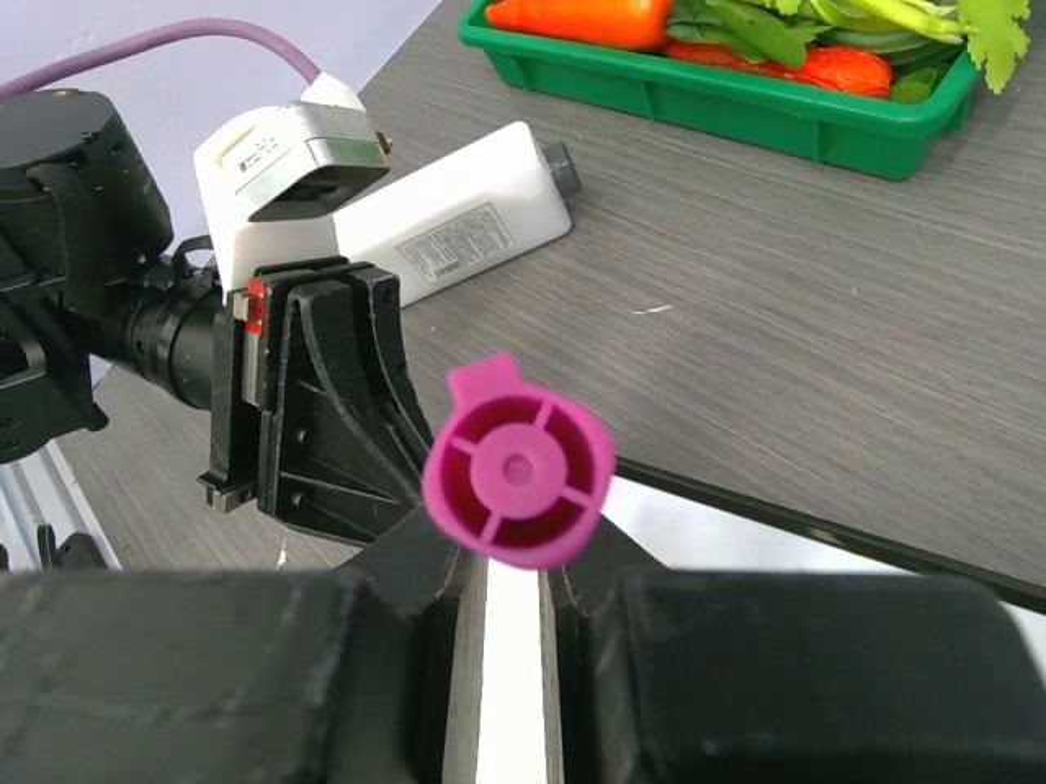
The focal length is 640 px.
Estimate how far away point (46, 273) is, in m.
0.242
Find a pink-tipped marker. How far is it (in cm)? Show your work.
Pixel: (517, 474)
Opposite edges: (489, 556), (542, 389)
Span in the image = √((542 - 489)² + (556 - 389)²) = 175 px
Physical span ≈ 1.8 cm
Distance from the camera = focal length · physical span / span in the image = 640 · 1.8 / 175 = 6.6 cm
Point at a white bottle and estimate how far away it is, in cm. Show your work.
Pixel: (481, 204)
Opposite edges: (434, 163), (487, 269)
Span in the image = √((487 - 434)² + (269 - 163)²) = 119 px
Physical span ≈ 8.0 cm
Distance from the camera = focal length · physical span / span in the image = 640 · 8.0 / 119 = 43.0 cm
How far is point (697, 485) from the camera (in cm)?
19.6
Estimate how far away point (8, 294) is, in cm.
24.0
